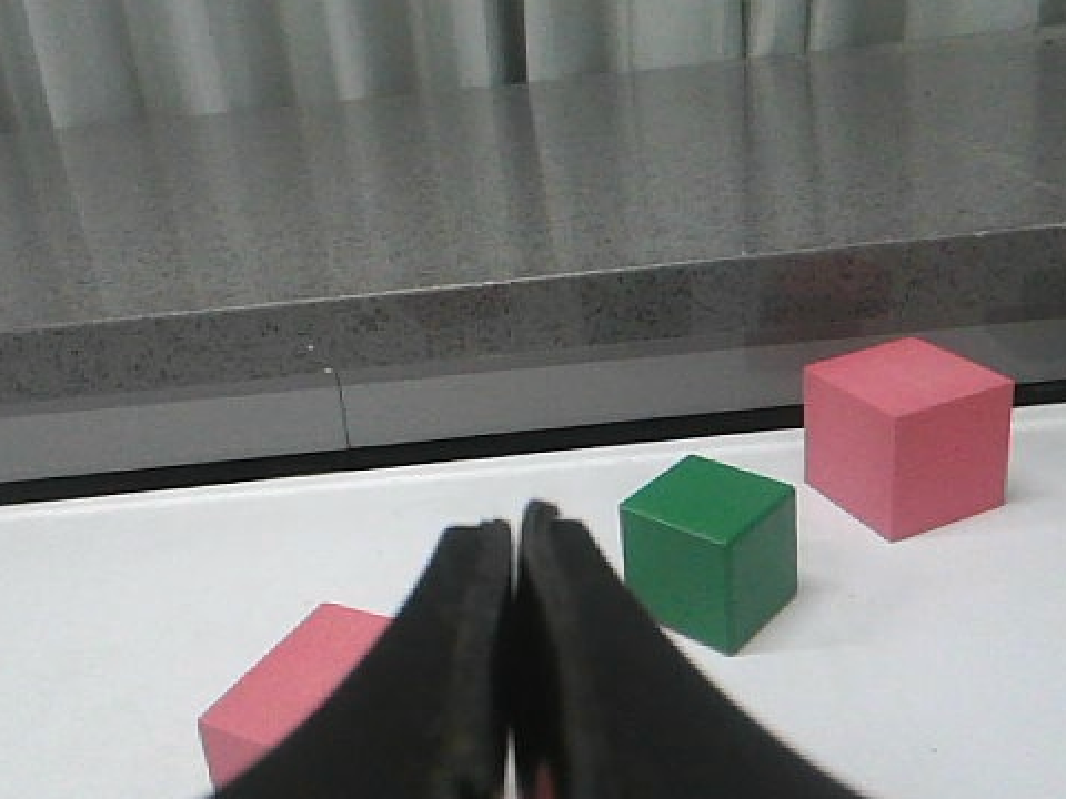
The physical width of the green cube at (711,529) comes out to 7 cm.
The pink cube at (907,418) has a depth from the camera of 44 cm.
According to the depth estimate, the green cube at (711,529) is 40 cm from the camera.
